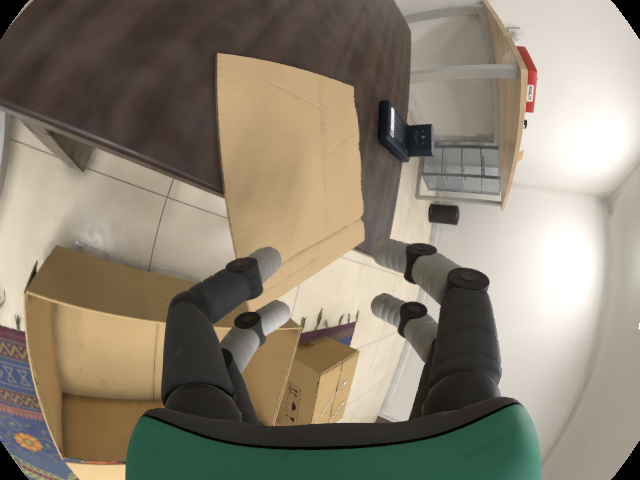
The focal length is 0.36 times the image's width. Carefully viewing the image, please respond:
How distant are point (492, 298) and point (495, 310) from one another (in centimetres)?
15.3

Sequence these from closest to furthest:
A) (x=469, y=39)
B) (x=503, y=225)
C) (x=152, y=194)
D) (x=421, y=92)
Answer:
(x=152, y=194) < (x=469, y=39) < (x=421, y=92) < (x=503, y=225)

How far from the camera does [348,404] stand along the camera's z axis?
5.213 feet

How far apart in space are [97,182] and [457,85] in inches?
83.63

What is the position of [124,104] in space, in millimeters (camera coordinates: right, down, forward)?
(-138, -96, 98)

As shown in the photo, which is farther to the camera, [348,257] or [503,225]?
[503,225]

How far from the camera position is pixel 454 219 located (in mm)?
2363

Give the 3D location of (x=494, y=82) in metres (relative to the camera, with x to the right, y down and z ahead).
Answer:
(1.236, -1.115, 0.993)

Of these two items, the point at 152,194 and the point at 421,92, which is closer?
the point at 152,194

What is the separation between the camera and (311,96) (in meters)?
0.23

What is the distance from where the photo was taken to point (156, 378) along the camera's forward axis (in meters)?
0.47

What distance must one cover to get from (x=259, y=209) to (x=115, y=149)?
137mm

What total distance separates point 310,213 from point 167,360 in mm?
225

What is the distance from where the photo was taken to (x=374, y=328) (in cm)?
167.8

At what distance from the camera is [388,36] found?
394 millimetres

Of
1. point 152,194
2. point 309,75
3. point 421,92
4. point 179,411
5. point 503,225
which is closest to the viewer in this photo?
point 179,411

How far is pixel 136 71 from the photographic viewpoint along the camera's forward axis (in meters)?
0.10

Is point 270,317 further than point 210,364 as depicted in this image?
Yes

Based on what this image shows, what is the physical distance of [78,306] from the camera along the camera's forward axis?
188mm

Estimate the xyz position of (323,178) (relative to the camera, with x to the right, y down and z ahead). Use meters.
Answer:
(0.004, -0.075, 0.269)

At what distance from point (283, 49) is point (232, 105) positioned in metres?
0.11

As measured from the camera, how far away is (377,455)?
20mm

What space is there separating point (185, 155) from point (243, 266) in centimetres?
11.3
